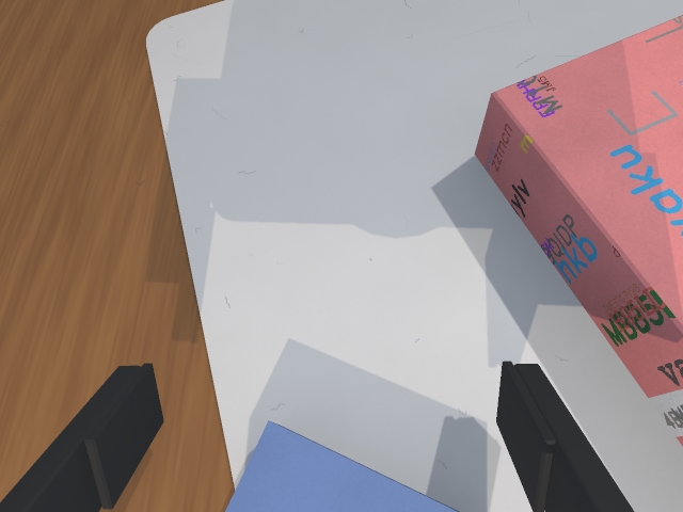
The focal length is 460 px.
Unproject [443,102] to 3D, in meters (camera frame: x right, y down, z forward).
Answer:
(0.041, -0.061, 0.182)

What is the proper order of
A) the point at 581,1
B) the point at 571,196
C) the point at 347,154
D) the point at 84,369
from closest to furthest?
the point at 571,196, the point at 84,369, the point at 347,154, the point at 581,1

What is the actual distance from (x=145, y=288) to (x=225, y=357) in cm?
4.1

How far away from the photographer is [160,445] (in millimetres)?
138

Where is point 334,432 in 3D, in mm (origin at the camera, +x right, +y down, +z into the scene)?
(-2, 52, 134)

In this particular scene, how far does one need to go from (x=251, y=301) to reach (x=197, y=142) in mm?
74

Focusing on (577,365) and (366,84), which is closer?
(577,365)

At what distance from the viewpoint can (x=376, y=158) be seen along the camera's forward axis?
0.174 metres

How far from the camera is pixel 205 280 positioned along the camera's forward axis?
159 mm

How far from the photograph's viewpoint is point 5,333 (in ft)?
0.521

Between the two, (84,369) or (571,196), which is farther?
(84,369)

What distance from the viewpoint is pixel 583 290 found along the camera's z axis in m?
0.138

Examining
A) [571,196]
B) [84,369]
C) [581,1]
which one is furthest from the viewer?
[581,1]

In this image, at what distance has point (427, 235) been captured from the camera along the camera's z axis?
15.8 cm

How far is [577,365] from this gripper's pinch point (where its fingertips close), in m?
0.076

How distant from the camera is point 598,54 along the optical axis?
5.64 inches

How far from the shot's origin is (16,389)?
5.90 inches

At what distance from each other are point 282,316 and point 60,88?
156 mm

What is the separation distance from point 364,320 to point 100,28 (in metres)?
0.197

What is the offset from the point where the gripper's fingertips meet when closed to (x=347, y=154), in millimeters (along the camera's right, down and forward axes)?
(6, -75, 55)

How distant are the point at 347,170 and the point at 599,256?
89 mm

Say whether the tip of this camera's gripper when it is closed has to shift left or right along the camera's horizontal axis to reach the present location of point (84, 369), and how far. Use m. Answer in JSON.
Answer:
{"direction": "left", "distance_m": 0.081}

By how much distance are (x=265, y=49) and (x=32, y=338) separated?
0.486 ft

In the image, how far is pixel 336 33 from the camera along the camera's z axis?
0.669 ft

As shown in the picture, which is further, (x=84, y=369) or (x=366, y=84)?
(x=366, y=84)

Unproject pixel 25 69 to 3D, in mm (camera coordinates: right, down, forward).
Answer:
(-149, -88, 215)
